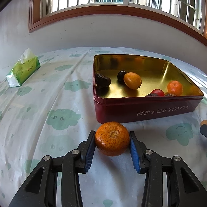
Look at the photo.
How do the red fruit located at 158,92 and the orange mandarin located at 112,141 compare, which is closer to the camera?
orange mandarin
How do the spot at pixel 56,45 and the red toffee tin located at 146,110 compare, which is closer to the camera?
red toffee tin located at 146,110
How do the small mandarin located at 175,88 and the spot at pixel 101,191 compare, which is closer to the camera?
spot at pixel 101,191
